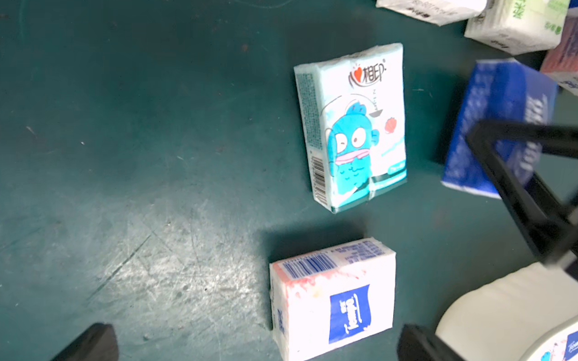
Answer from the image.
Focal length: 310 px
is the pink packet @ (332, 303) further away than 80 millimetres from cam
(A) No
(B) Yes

(B)

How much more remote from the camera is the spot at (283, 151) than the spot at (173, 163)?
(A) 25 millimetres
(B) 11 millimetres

(A)

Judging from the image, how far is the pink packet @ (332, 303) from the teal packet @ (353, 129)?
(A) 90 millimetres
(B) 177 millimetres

(A)

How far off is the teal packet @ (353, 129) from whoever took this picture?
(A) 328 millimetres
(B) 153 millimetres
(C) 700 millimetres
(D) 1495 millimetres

(B)

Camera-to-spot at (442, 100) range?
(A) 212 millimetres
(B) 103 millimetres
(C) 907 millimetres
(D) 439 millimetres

(A)

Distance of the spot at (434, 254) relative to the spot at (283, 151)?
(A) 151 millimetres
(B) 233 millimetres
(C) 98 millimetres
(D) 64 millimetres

(A)

